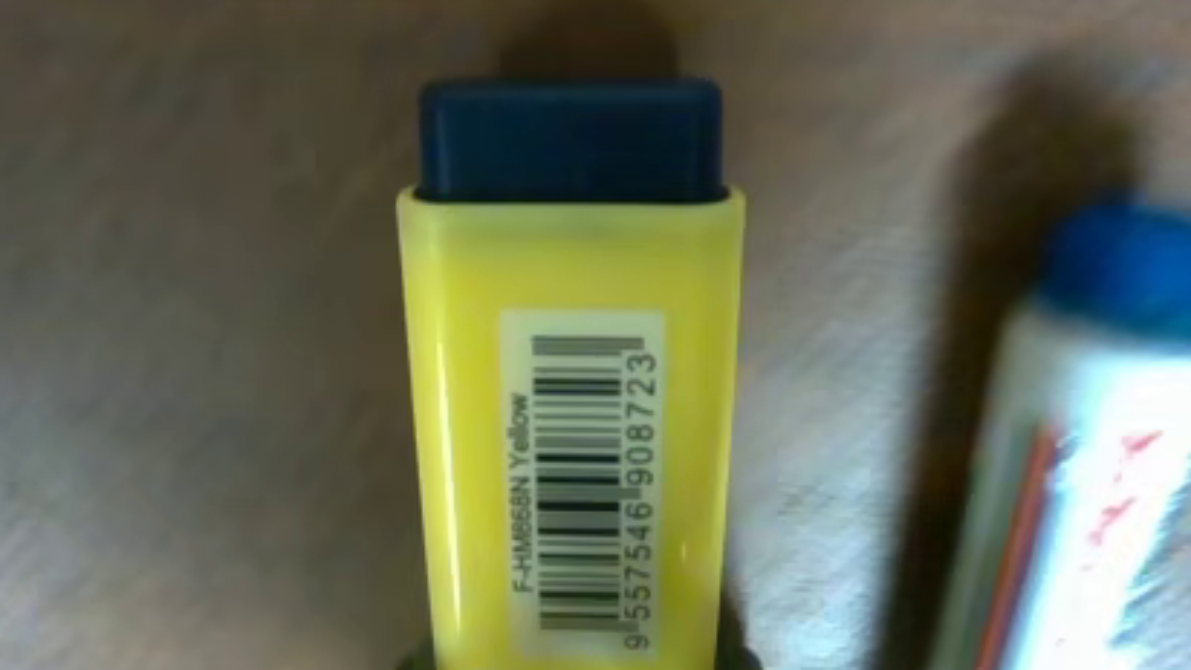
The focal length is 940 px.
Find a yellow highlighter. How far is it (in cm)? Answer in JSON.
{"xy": [570, 215], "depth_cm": 6.0}
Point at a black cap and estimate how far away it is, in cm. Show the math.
Location: (530, 140)
Opposite edges: (423, 141), (718, 141)
Size in the image = 718 − 423 = 295 px
Actual size ≈ 1.9 cm
Distance = focal length × actual size ÷ size in the image = 940 × 1.9 ÷ 295 = 6.1 cm
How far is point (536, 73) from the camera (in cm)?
7.6
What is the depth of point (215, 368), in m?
0.088
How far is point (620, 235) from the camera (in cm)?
6.0
